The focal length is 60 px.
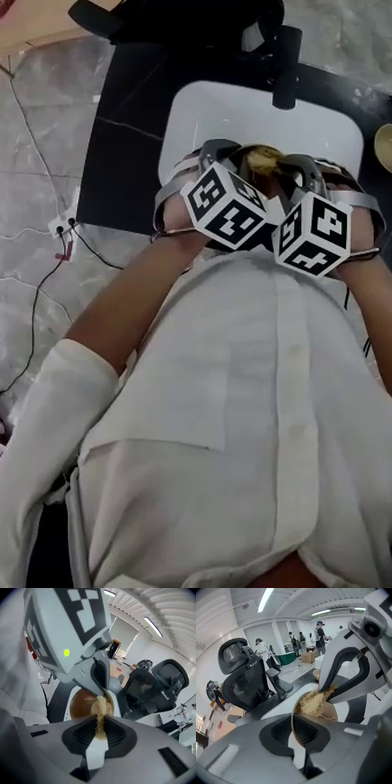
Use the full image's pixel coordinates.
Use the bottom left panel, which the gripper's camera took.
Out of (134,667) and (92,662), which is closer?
(92,662)

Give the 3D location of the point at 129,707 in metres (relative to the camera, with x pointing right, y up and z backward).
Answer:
(0.217, -0.156, -0.357)

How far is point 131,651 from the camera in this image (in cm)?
321.4

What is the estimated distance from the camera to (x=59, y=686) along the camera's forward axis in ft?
0.98

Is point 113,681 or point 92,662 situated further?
point 113,681

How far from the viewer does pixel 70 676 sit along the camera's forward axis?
8.6 centimetres

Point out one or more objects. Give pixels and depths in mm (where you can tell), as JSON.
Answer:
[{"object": "black office chair", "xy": [163, 683]}, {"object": "bowl", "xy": [80, 705], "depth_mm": 151}]

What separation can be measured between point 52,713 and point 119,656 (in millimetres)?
4166

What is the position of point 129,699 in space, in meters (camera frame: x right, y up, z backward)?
(0.322, -0.138, -0.543)

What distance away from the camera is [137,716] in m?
0.19

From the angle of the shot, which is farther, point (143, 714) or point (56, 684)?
point (56, 684)

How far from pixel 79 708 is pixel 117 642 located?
3.63 metres

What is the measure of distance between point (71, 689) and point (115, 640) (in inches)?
138.77

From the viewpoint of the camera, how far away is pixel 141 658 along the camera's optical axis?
311.1 centimetres

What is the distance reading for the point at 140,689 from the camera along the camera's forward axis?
0.39 meters

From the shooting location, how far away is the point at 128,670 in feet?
10.66

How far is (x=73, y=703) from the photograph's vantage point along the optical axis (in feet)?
0.50

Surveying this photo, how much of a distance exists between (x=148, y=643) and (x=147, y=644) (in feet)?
0.35
